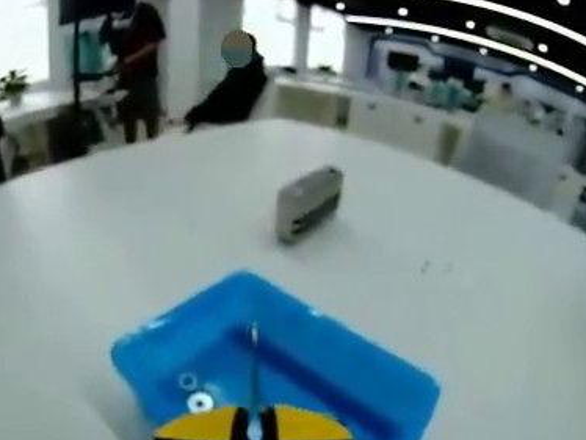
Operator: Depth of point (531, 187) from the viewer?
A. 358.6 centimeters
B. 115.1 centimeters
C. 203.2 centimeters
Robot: B
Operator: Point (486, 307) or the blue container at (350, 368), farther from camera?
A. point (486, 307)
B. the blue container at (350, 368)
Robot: A
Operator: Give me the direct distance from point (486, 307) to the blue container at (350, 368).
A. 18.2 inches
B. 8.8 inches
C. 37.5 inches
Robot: B
